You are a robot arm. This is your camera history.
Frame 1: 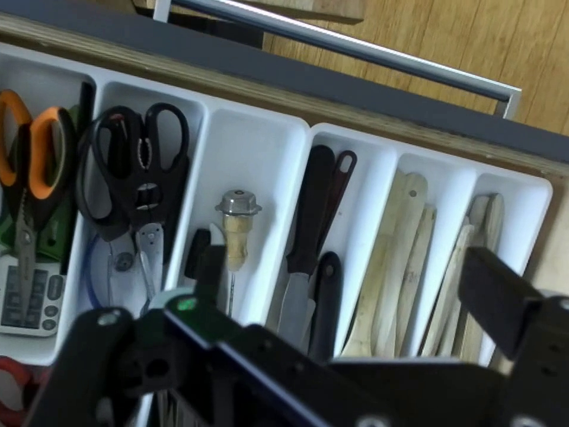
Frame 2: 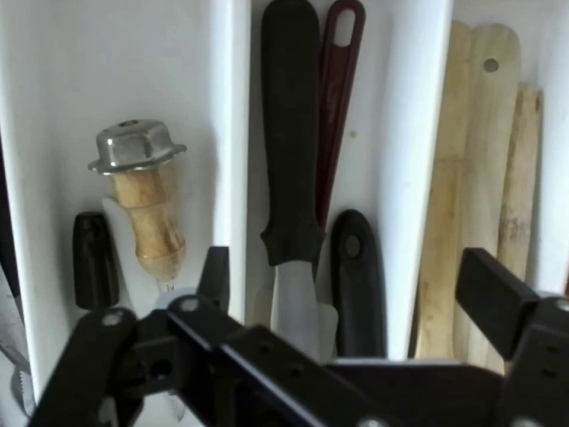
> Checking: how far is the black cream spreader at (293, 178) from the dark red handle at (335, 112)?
4.3 centimeters
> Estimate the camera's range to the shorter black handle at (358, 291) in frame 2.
25.7 centimeters
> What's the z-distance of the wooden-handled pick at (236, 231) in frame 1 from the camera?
42.4 centimeters
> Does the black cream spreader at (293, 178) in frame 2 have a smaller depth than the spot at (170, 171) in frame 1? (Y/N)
Y
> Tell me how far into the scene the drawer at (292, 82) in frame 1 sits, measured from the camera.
33.8 centimeters
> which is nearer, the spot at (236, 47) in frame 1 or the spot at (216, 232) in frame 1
The spot at (236, 47) in frame 1
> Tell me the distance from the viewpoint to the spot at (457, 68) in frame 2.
23.8 centimeters
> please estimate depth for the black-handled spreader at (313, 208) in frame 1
45.2 centimeters
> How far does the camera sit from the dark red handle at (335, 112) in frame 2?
23.2 centimeters
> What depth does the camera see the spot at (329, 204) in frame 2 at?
24.5 centimeters
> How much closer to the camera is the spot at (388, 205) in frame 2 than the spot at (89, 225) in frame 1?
12.7 centimeters
